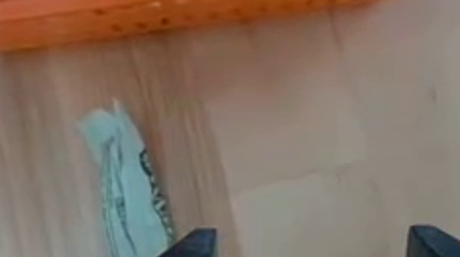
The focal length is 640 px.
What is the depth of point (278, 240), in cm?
19.0
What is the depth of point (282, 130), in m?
0.19
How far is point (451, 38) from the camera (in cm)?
19.9
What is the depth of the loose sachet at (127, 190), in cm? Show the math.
True size ≈ 1.5 cm
Opposite edges: (104, 196), (155, 184)
Size in pixels = √((155 − 104)² + (196 − 184)²) = 52 px
Distance = focal length × true size ÷ size in pixels = 640 × 1.5 ÷ 52 = 18.5 cm
